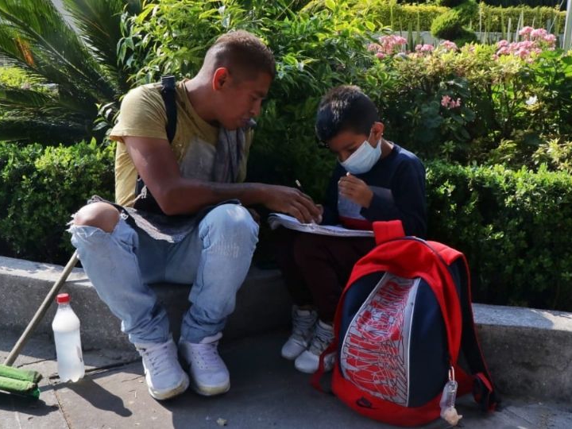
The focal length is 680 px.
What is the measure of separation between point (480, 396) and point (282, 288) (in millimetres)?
1039

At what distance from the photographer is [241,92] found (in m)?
2.66

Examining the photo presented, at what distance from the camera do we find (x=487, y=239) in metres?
2.88

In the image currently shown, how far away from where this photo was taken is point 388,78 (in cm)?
361

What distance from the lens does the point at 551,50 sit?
446 centimetres

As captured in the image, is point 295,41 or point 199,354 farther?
point 295,41

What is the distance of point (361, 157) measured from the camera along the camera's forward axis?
9.08 feet

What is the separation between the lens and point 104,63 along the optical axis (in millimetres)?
4397

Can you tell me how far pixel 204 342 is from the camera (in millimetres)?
2637

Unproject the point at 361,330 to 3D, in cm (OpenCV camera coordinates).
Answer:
(27, 42, 244)

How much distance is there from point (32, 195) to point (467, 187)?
2023 mm

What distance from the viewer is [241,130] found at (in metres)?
2.90

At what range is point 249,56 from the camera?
2.64 m

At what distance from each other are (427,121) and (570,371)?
1.55 metres

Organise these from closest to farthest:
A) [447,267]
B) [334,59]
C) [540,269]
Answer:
[447,267] → [540,269] → [334,59]

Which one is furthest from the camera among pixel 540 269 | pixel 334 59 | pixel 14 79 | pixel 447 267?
pixel 14 79

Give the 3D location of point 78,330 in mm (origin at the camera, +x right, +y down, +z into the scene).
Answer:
(-838, 469, 2752)

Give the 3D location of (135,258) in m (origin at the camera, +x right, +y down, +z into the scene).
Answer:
(-0.56, 0.16, 2.53)

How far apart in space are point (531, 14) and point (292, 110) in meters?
15.3

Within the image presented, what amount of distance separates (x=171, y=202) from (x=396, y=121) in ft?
5.50

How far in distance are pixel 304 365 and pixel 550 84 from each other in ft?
7.49

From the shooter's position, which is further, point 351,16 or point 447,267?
point 351,16

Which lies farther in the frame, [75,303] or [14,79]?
[14,79]
